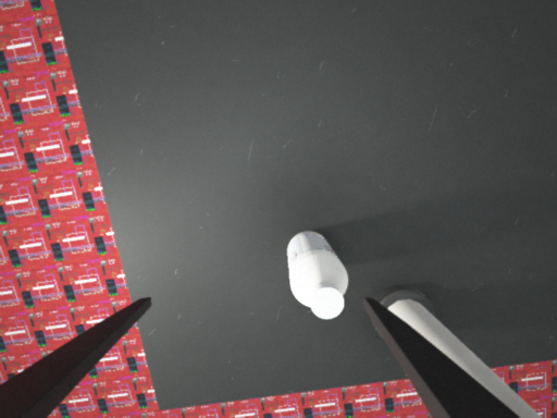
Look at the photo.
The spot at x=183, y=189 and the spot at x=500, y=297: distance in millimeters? 510 mm
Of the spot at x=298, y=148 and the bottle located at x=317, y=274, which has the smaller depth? the bottle located at x=317, y=274
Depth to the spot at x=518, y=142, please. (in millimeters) 339 mm
